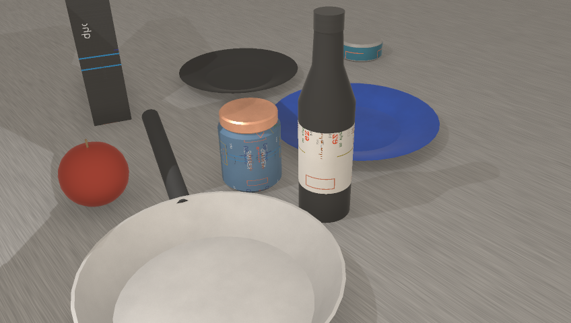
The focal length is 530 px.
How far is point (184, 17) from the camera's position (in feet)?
4.190

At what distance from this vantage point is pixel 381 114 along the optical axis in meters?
0.818

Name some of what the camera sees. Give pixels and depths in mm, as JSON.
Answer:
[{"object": "bottle", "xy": [326, 123], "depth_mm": 536}, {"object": "can", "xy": [362, 46], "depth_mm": 994}, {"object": "plate", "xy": [238, 70], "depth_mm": 978}, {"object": "jar", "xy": [250, 144], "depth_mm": 613}]

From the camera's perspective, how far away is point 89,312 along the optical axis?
457mm

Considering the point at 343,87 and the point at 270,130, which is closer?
the point at 343,87

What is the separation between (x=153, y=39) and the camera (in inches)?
45.20

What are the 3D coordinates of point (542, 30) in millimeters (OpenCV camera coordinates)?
(554, -282, 1152)

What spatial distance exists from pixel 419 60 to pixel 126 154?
577mm

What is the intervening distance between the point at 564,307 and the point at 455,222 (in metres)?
0.143

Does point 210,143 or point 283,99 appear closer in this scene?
point 210,143

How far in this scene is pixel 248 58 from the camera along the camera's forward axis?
3.329 ft

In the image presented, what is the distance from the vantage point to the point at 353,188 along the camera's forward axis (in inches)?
25.93

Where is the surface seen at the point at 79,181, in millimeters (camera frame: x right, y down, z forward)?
(-228, 22, 591)

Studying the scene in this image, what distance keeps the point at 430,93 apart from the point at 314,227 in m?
0.454

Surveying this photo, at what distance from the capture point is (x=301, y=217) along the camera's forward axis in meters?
0.547

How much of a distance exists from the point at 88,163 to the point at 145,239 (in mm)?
117

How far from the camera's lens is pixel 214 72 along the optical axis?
3.196 feet

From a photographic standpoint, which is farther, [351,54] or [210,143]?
[351,54]
